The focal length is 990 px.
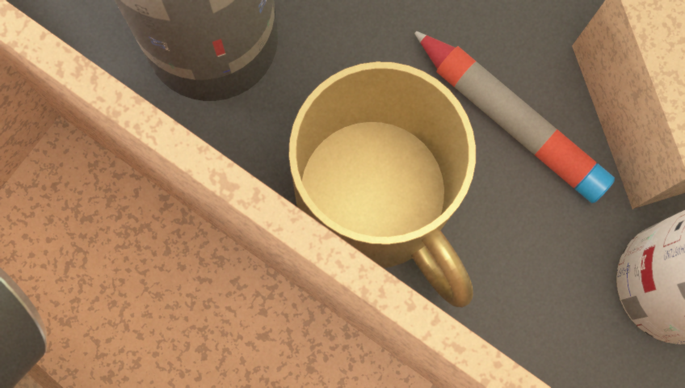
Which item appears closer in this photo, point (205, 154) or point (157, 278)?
point (205, 154)

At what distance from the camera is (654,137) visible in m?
0.485

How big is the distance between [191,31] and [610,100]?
0.229 m

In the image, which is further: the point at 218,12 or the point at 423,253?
the point at 423,253

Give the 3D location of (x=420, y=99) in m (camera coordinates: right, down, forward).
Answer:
(0.038, -0.046, 0.484)

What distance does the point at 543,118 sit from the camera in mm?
539

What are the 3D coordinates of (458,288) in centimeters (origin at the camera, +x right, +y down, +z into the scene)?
(5.4, 4.4, 45.7)

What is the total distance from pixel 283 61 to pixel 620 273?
0.717 feet

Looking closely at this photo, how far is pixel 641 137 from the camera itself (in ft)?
1.643

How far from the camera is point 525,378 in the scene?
1.178ft

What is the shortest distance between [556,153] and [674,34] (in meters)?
0.092

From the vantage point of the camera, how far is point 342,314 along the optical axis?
49.9 cm

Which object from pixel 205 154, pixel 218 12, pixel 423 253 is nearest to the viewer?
pixel 205 154

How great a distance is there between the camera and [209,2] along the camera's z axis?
0.419 meters

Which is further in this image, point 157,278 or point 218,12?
point 157,278

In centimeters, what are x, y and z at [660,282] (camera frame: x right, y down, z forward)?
(15.0, 4.2, 46.5)

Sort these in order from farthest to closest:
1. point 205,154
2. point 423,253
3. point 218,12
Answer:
point 423,253 > point 218,12 > point 205,154

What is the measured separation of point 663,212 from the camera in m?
0.545

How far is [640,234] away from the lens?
0.527 m

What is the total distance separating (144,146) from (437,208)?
0.665 ft

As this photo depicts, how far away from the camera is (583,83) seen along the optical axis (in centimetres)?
55.8

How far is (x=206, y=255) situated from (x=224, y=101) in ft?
0.287
